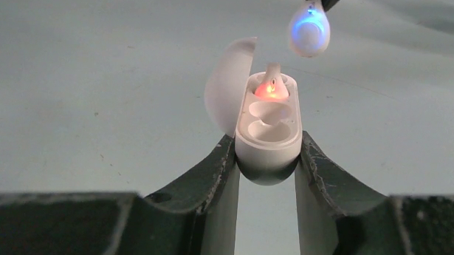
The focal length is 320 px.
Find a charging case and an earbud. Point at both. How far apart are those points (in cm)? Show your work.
Charging case: at (267, 142), depth ~ 11.3 cm
Earbud: at (308, 31), depth ~ 11.4 cm
Difference in the image plane ~ 4.2 cm
Depth difference = 11.4 - 11.3 = 0.1 cm
Distance = sqrt(difference in the image plane**2 + depth difference**2) = sqrt(4.2**2 + 0.1**2) = 4.2 cm
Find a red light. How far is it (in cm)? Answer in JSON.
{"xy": [270, 90], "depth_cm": 13.5}
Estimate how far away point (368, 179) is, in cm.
37.3
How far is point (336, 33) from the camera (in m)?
0.473
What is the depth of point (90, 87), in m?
0.408
